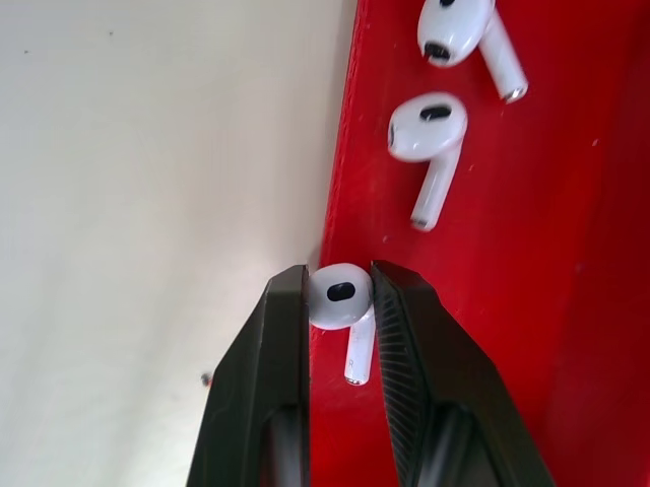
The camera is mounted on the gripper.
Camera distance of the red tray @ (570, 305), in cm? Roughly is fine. 11 centimetres.
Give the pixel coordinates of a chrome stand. Chrome stand not visible.
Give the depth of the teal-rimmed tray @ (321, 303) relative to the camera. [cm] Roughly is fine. Not in view.
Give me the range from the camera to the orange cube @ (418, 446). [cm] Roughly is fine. Not found.
